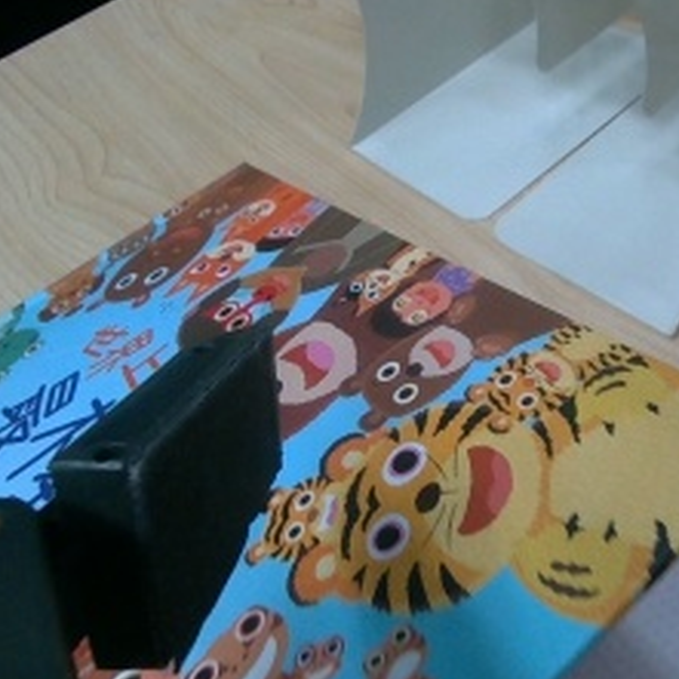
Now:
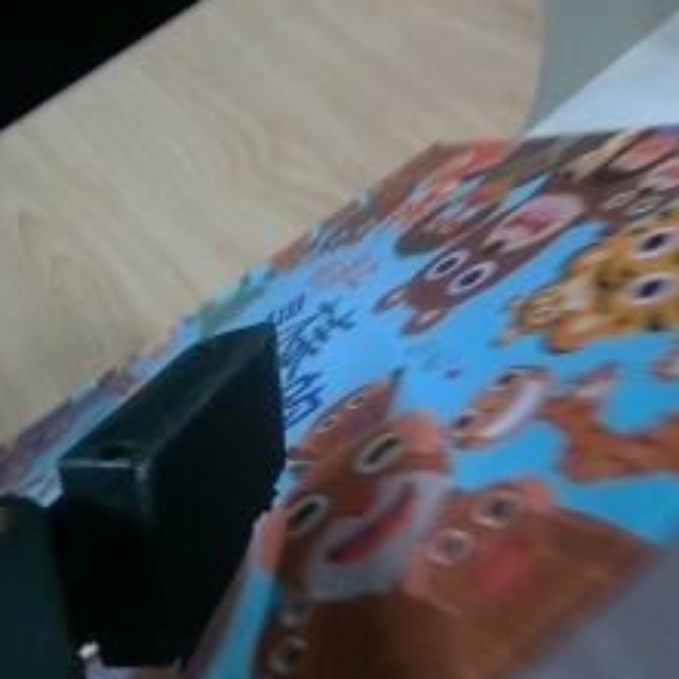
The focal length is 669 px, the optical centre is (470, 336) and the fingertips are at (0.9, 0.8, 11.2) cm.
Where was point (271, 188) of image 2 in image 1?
[95, 201]
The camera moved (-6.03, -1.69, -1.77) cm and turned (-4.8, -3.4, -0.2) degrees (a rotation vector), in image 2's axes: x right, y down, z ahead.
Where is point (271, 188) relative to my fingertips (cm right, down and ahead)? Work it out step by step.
Match in image 1: (95, 201)
Lens distortion: small
Without the rotation = (95, 201) rotated by (4.8, 3.4, 0.2) degrees = (139, 145)
Shift in x = 139 - 271 = -132 px
Pixels from centre = 139 - 470 = -331 px
Depth = (focal length × move right - pixels from centre × move ahead) / shift = (669 × (-6.03) - (-331) × (-1.77)) / (-132) = (-4034.07 - 585.87) / (-132) = -4619.94 / (-132) = 35.0 cm
Right of the camera = (x - centre x) × depth / focal length = (271 - 470) × 35.0 / 669 = -10.4 cm
Down from the camera = (y - centre y) × depth / focal length = (188 - 336) × 35.0 / 669 = -7.7 cm
From the fingertips = (right, down, depth) - fingertips = (-10.4, -7.7, 35.0) - (0.9, 0.8, 11.2) = (-11.3, -8.5, 23.8) cm
Between the fingers? no
